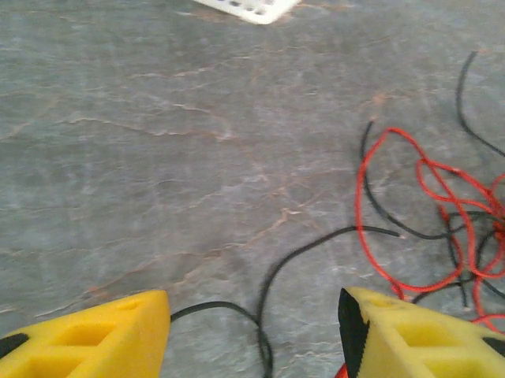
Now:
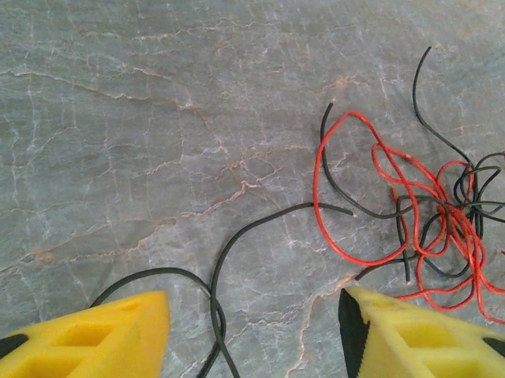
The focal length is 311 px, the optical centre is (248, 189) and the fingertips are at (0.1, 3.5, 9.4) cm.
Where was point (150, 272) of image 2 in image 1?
[198, 307]
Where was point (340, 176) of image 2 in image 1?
[383, 196]
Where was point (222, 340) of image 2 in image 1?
[270, 373]
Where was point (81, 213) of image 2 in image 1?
[132, 250]
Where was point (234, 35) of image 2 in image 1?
[268, 61]
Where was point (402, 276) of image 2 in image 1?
[457, 301]
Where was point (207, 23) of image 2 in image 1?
[242, 52]
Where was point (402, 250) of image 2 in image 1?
[457, 273]
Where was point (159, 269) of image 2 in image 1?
[206, 304]
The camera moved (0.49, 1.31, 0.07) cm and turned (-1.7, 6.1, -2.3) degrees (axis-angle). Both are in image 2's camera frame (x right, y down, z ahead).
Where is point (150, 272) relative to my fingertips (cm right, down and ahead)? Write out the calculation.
In image 1: (198, 307)
Lens distortion: small
With the camera's turn undone = (198, 307) rotated by (1.7, -6.1, 2.3) degrees = (159, 296)
Shift in y = 296 − 272 = 24 px
Pixels from centre = 296 − 189 = 107 px
Depth = (focal length × move down − pixels from centre × move ahead) ÷ shift = (311 × 1.31 − 107 × 0.07) ÷ 24 = (407.41 − 7.49) ÷ 24 = 399.92 ÷ 24 = 16.7 cm
Right of the camera = (x − centre x) × depth ÷ focal length = (150 − 248) × 16.7 ÷ 311 = -5.3 cm
Down from the camera = (y − centre y) × depth ÷ focal length = (272 − 189) × 16.7 ÷ 311 = 4.5 cm
Offset = (right, down, depth) − fingertips = (-5.3, 4.5, 16.7) − (0.1, 3.5, 9.4) = (-5.4, 1.0, 7.3) cm
Would the fingertips close on that exact spot? no
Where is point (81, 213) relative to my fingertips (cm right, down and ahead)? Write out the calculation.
In image 1: (132, 250)
Lens distortion: small
With the camera's turn undone = (132, 250) rotated by (1.7, -6.1, 2.3) degrees = (91, 238)
Shift in y = 238 − 213 = 25 px
Pixels from centre = 238 − 189 = 49 px
Depth = (focal length × move down − pixels from centre × move ahead) ÷ shift = (311 × 1.31 − 49 × 0.07) ÷ 25 = (407.41 − 3.43) ÷ 25 = 403.98 ÷ 25 = 16.2 cm
Right of the camera = (x − centre x) × depth ÷ focal length = (81 − 248) × 16.2 ÷ 311 = -8.7 cm
Down from the camera = (y − centre y) × depth ÷ focal length = (213 − 189) × 16.2 ÷ 311 = 1.3 cm
Offset = (right, down, depth) − fingertips = (-8.7, 1.3, 16.2) − (0.1, 3.5, 9.4) = (-8.8, -2.2, 6.8) cm
Would the fingertips close on that exact spot? no
